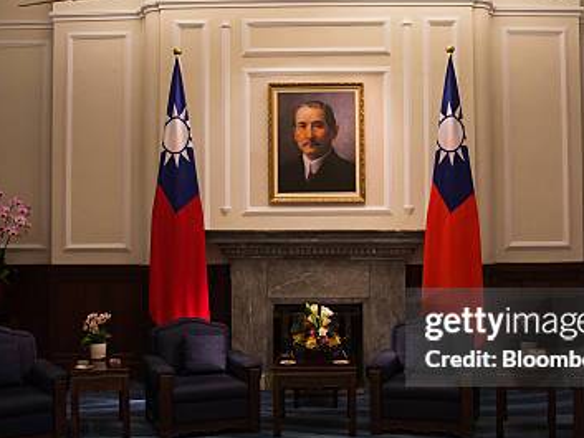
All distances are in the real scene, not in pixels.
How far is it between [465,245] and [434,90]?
74.9 inches

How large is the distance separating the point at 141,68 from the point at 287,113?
159 cm

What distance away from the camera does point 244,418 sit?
20.5 ft

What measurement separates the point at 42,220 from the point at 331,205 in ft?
10.1

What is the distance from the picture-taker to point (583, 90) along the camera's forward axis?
28.1ft

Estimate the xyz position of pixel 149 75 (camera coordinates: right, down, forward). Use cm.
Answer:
(-144, -146, 840)

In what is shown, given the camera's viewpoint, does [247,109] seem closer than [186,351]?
No

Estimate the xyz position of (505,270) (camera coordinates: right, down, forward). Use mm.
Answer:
(2177, 523, 8354)

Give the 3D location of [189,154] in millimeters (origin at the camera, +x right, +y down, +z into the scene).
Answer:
(-953, -600, 7709)

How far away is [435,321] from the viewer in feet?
23.1

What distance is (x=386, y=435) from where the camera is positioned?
20.2 feet

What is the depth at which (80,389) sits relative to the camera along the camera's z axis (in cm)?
604

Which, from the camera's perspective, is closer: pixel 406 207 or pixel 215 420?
pixel 215 420

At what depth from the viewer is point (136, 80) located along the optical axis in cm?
859

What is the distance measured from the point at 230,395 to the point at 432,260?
7.19ft

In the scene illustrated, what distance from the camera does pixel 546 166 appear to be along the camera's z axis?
8.37 m

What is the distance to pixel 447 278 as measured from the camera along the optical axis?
281 inches

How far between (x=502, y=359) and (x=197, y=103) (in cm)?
388

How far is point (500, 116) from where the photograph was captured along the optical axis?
27.7ft

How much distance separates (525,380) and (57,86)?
5538 millimetres

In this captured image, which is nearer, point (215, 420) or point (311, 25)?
point (215, 420)
